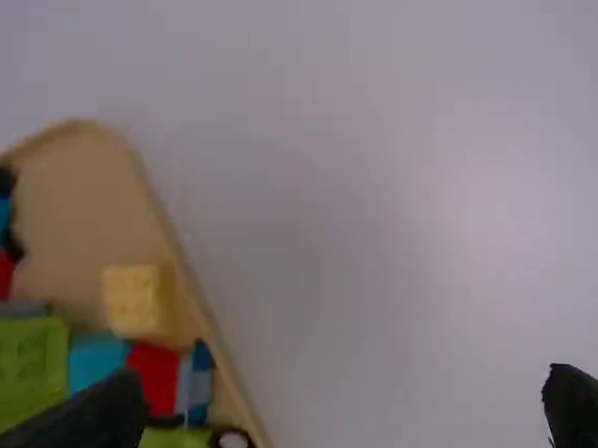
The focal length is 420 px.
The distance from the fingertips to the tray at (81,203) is 24.2 cm.
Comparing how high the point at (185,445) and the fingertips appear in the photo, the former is lower.
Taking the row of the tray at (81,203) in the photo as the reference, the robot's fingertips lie below it.
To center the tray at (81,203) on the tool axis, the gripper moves 16.7 cm left and 2.2 cm down.
